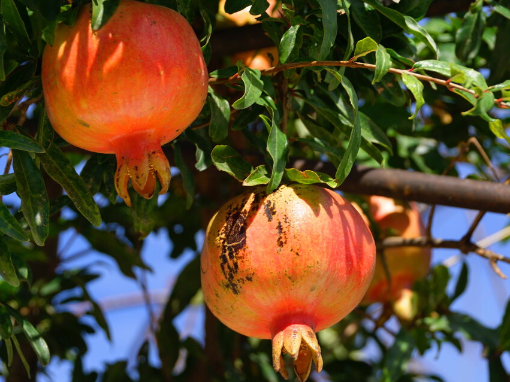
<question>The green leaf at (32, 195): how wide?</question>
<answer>1.4 centimetres</answer>
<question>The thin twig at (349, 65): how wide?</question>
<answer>0.2 centimetres</answer>
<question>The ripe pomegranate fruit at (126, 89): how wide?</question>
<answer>8.0 centimetres</answer>
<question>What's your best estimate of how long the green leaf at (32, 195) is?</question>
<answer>I'd say 5.1 centimetres.</answer>
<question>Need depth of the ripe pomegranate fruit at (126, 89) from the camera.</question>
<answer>It's roughly 56.3 centimetres from the lens.</answer>
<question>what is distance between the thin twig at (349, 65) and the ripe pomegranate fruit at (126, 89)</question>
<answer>12.6 centimetres</answer>
